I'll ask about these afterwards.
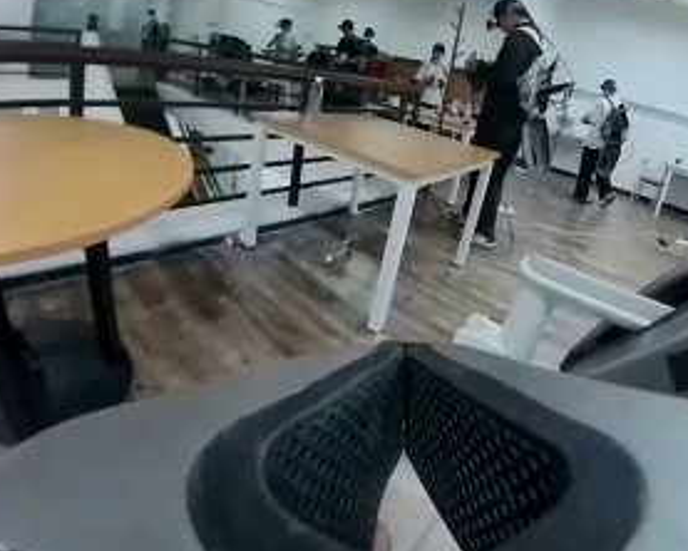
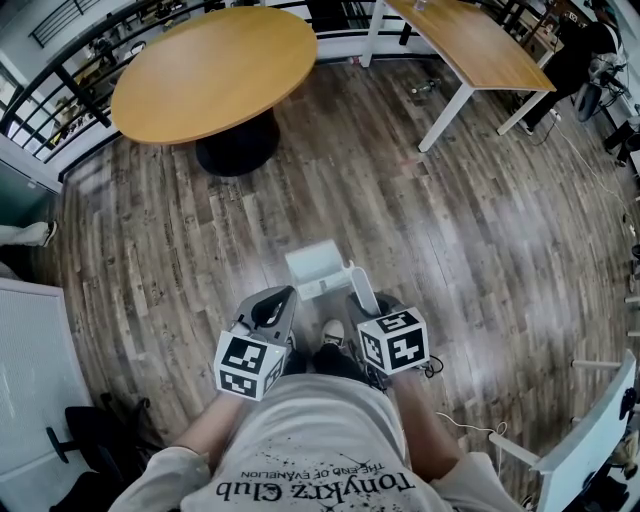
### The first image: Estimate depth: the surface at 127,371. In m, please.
About 1.27 meters.

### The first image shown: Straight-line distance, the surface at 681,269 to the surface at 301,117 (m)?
About 1.93 meters.

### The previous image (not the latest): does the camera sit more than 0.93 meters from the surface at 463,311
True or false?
True.

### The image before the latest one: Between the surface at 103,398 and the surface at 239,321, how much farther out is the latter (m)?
About 0.46 meters.

